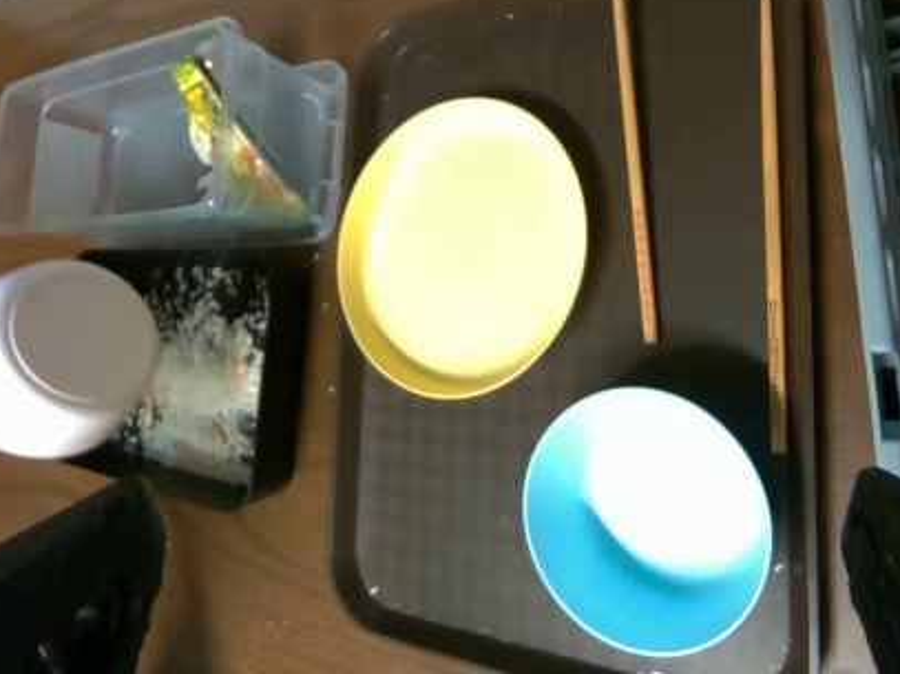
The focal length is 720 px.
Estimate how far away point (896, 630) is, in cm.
8.4
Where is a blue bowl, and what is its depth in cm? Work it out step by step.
Position in the image: (655, 604)
Opposite edges: (525, 521), (768, 521)
Span in pixels = 768 - 525 = 243 px
Physical span ≈ 11.5 cm
Depth = focal length * physical span / span in pixels = 720 * 11.5 / 243 = 34.1 cm
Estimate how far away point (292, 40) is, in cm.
57.9
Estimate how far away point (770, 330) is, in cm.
35.1
